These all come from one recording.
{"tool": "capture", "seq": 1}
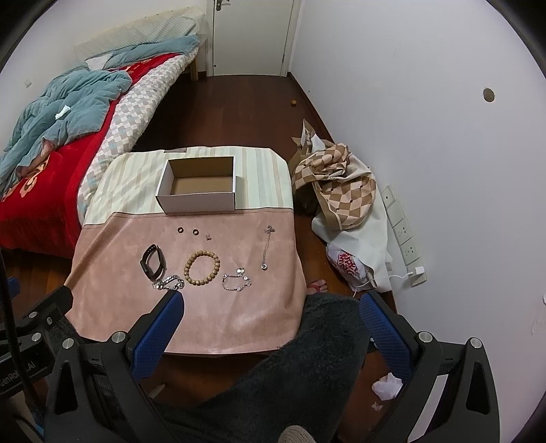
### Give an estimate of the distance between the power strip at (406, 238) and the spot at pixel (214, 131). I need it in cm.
around 133.3 centimeters

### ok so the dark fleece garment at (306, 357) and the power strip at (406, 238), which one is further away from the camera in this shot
the power strip

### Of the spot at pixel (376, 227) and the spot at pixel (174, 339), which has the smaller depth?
the spot at pixel (174, 339)

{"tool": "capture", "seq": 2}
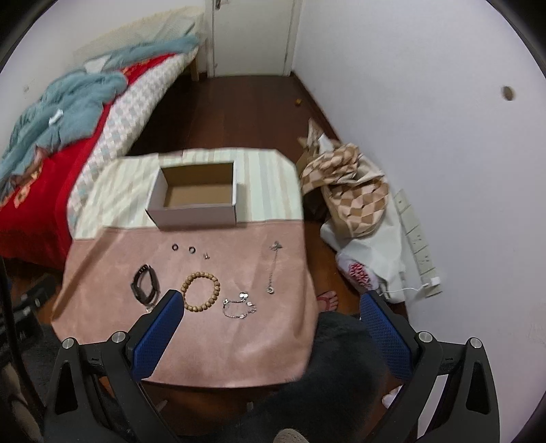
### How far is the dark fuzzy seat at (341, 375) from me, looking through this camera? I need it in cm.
around 24.3 centimeters

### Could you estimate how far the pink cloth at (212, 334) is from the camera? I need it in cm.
around 32.7 centimeters

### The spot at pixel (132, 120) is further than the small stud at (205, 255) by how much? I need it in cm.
around 22.9 centimeters

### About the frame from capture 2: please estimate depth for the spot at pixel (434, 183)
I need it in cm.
around 55.6 centimeters

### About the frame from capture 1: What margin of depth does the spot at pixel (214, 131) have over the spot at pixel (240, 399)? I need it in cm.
around 104.8 centimeters

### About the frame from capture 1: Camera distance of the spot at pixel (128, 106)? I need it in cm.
around 66.1 centimeters

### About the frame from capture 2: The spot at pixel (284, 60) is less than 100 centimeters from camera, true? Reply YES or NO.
NO

